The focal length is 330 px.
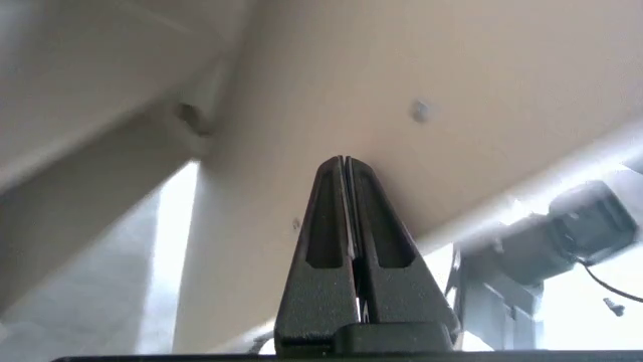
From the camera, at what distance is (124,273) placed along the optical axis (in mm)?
616

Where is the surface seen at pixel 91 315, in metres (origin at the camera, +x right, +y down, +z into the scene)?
(-0.397, 0.225, 0.563)

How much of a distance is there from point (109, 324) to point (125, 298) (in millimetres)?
48

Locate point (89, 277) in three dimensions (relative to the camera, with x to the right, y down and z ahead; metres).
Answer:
(-0.414, 0.164, 0.582)

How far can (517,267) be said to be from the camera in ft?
1.45

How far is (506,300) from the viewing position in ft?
1.46

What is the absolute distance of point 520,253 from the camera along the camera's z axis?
440 millimetres

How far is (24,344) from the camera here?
0.50 m

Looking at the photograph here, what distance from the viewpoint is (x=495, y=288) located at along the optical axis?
448 mm

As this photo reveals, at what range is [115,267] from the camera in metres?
0.61

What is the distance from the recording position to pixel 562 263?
407mm

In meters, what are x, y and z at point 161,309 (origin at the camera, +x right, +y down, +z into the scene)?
(-0.308, 0.239, 0.629)

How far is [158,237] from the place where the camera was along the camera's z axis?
671mm
